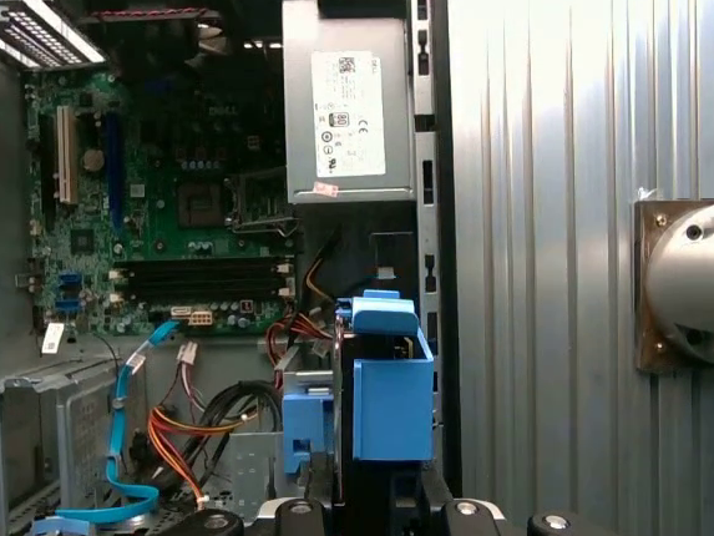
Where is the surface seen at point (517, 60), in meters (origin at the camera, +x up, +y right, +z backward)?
(0.197, 0.152, -0.475)

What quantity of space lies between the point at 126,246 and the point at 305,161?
0.744ft

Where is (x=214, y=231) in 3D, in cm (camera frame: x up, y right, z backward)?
(3.3, -12.9, -44.4)

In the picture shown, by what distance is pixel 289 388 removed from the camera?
30.0 centimetres

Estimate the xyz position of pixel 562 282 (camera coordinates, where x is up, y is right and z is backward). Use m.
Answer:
(-0.014, 0.195, -0.471)

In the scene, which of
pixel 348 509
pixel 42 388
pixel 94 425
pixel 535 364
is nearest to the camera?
pixel 348 509

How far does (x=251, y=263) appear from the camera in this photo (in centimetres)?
44.0

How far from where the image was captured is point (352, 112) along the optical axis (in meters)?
0.309

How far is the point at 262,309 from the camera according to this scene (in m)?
0.443

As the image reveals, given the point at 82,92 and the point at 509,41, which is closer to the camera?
the point at 82,92

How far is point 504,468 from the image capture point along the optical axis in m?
0.467

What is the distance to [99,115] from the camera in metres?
0.432

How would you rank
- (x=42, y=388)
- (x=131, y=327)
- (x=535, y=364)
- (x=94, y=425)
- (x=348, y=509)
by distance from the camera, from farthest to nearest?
1. (x=535, y=364)
2. (x=131, y=327)
3. (x=94, y=425)
4. (x=42, y=388)
5. (x=348, y=509)

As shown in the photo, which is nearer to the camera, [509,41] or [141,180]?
[141,180]

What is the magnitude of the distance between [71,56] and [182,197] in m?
0.148

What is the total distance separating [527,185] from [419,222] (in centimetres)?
21.8

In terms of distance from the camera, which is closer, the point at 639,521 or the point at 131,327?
the point at 131,327

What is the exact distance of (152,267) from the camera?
43.6cm

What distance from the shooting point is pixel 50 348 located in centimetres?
37.8

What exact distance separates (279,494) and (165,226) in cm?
26.1

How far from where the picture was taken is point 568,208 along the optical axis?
473mm

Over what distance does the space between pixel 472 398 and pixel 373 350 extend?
36.6 centimetres

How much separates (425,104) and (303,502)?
24.9 centimetres
